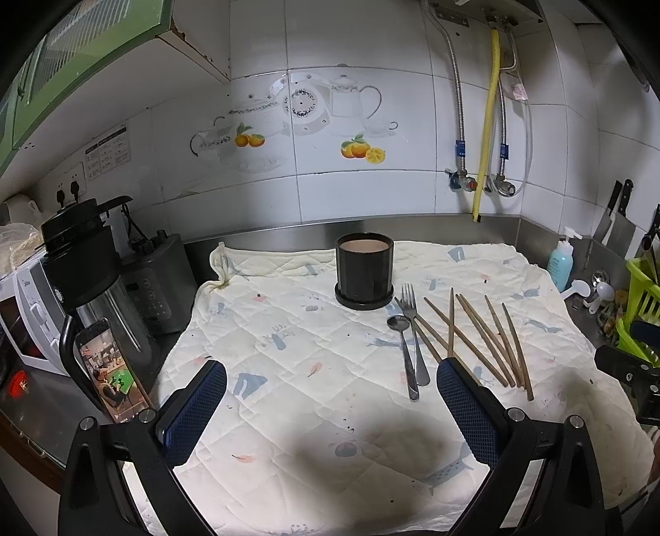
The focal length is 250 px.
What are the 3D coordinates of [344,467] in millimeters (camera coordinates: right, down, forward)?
(15, 191, 219)

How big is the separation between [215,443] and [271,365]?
0.144 m

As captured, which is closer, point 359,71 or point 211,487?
point 211,487

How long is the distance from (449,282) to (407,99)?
1.408 feet

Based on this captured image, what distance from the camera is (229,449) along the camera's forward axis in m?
0.234

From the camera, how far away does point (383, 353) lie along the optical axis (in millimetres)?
361

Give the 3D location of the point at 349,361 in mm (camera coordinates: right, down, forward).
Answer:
(26, 107, 353)

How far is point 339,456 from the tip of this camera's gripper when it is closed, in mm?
180

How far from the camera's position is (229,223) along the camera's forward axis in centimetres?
55.1

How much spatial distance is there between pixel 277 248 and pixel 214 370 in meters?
0.489

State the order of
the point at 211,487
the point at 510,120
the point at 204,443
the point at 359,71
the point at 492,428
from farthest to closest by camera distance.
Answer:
the point at 510,120, the point at 359,71, the point at 204,443, the point at 211,487, the point at 492,428

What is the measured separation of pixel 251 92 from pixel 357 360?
0.559 m

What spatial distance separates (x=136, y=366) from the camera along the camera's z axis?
311mm

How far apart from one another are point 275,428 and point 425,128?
64.6cm

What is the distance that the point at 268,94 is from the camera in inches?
16.27

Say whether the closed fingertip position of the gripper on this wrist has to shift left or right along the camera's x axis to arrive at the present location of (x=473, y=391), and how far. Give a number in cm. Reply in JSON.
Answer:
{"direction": "right", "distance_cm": 5.4}

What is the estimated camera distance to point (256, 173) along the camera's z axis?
0.502 meters

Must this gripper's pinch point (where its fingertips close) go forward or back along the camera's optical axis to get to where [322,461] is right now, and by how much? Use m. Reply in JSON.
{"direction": "forward", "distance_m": 0.096}

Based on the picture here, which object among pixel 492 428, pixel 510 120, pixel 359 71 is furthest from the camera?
pixel 510 120

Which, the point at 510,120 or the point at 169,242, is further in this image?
the point at 510,120

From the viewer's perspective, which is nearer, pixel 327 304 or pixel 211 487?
pixel 211 487

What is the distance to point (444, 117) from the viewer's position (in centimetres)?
46.6

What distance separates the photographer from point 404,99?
0.443 metres

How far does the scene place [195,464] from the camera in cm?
21.1

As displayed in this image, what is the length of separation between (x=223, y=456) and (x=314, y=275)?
0.425 m

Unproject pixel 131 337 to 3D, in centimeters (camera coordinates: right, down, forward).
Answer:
(-32.1, 8.3, 31.2)

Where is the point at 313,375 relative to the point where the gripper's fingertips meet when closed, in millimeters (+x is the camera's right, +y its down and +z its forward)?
(-24, 88, 203)
